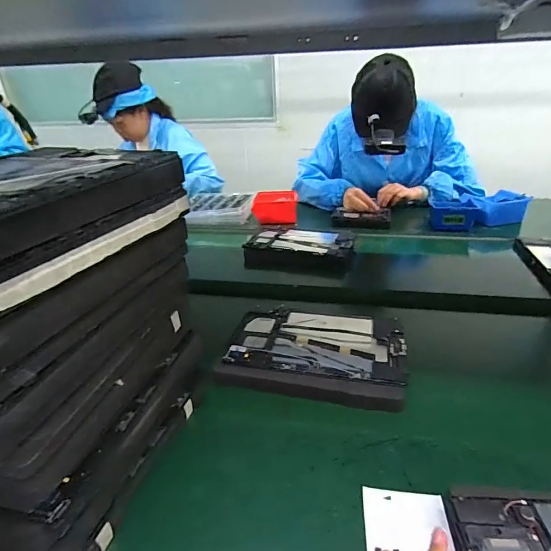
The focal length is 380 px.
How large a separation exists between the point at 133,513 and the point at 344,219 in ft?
2.692

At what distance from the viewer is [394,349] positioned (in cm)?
50.6

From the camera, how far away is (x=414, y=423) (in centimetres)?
41.1

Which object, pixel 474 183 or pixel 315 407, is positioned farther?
pixel 474 183

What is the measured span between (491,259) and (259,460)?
2.782 feet

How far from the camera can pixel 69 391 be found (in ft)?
0.823

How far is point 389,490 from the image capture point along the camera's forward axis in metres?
0.344

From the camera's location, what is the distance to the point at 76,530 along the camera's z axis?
0.279 metres

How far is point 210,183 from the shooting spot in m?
1.350

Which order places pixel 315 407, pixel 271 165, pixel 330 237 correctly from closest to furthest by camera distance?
pixel 315 407 < pixel 330 237 < pixel 271 165

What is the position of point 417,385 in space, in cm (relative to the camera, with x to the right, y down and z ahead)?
(17.9, 13.9, 46.4)

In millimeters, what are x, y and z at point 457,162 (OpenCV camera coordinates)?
(528, -325, 1103)

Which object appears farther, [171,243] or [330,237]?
[330,237]

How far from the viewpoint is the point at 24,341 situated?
0.703 ft

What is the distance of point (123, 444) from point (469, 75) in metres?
1.980

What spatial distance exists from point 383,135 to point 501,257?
426 mm

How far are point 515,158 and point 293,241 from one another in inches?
53.05

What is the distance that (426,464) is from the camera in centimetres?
36.6

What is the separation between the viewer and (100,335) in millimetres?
275

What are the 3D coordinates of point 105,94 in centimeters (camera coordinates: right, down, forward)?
(-56.5, -59.7, 128.5)

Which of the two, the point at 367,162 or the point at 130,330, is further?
the point at 367,162

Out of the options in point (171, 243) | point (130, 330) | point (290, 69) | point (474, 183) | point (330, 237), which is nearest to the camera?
point (130, 330)

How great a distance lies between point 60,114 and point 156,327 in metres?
2.661
